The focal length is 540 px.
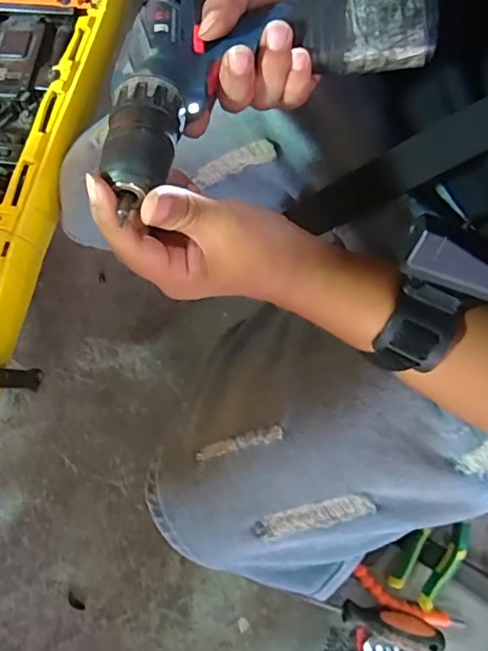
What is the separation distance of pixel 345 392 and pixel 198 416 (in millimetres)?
120

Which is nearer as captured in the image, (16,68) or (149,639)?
(16,68)

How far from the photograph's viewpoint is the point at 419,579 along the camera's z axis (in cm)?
75.8

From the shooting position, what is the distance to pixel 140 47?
305 mm

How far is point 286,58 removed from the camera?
314mm

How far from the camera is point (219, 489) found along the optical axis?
1.446 ft

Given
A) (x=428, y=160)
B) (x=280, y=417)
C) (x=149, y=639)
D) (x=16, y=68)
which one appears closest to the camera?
(x=428, y=160)

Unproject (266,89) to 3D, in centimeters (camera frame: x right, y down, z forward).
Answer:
(1.3, -15.0, 32.7)

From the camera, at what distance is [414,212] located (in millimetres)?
409

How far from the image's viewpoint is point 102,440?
2.394ft

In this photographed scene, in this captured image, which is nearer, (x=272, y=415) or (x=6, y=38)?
(x=272, y=415)

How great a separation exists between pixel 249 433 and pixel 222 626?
1.357ft

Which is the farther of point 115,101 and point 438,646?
point 438,646

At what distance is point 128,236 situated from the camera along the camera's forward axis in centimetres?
28.7

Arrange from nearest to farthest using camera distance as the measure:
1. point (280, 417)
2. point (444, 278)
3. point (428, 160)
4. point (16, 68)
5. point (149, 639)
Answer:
point (444, 278), point (428, 160), point (280, 417), point (16, 68), point (149, 639)

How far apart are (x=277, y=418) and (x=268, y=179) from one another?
198mm

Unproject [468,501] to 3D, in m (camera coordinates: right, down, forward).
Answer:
(0.151, 0.117, 0.437)

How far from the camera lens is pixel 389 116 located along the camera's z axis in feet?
1.399

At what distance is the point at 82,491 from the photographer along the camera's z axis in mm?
723

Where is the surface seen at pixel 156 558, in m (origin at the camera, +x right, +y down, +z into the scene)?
(-0.118, 0.287, 0.726)

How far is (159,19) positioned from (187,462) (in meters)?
0.329

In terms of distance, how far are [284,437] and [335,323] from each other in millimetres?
113

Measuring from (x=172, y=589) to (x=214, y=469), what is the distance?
1.187 feet
